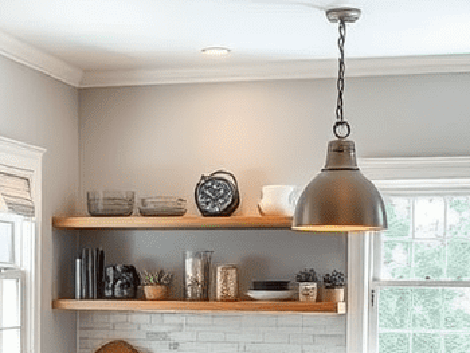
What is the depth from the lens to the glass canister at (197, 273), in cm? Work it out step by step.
Edge pixels: (198, 251), (195, 301)
Physical span across the line of sight ≈ 24.7 cm
Span in pixels = √((198 − 195)² + (301 − 251)²) = 50 px
Focal length ≈ 1270 px
Depth = focal length × physical span / span in pixels = 1270 × 24.7 / 50 = 627.4 cm
